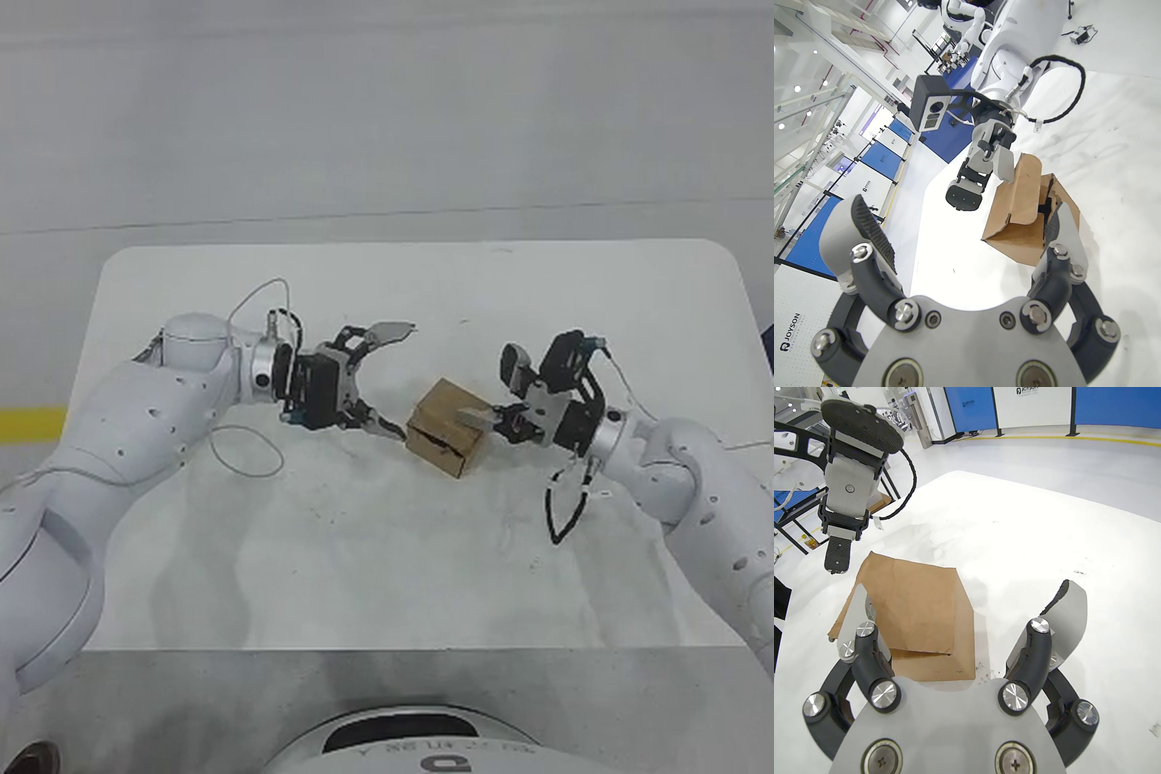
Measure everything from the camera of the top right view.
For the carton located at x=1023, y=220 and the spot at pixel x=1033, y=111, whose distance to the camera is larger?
The spot at pixel x=1033, y=111.
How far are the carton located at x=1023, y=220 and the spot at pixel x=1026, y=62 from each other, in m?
~0.298m.
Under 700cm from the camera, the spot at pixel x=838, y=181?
Yes.
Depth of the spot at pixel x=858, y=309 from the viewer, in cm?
~7.4cm.
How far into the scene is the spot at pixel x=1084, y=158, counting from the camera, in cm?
~26.5cm.
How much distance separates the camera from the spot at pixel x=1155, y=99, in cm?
~22.5cm.
